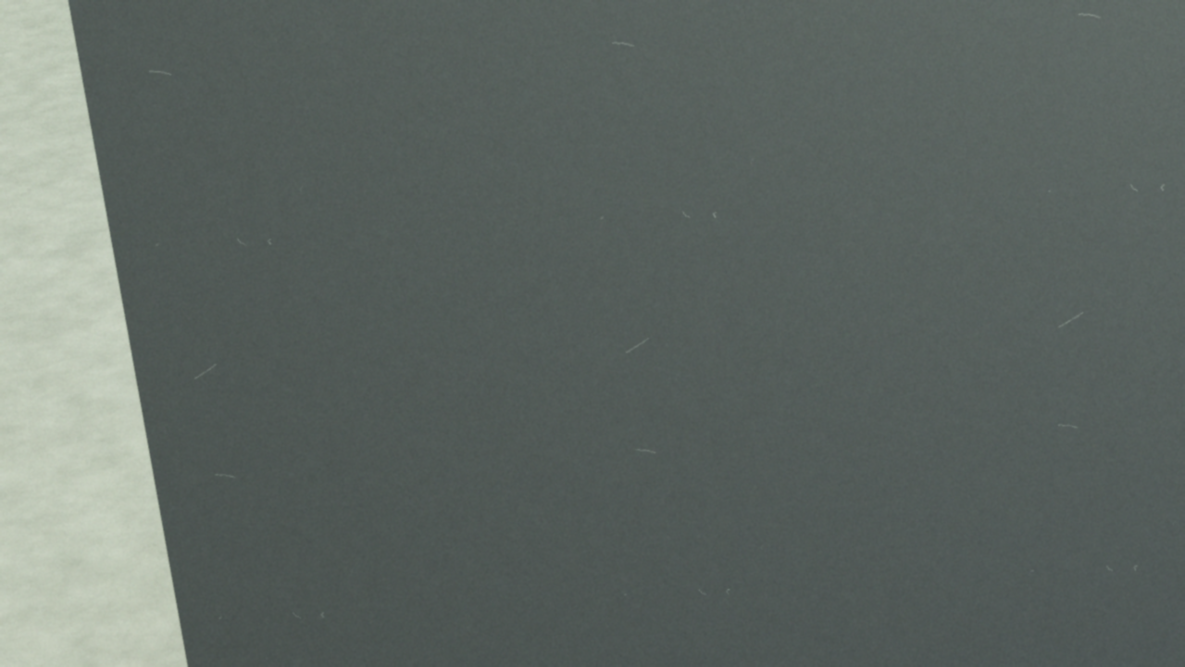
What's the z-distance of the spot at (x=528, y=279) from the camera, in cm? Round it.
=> ~35 cm
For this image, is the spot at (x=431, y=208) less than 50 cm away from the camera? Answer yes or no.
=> yes
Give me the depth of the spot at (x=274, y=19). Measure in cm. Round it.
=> ~33 cm
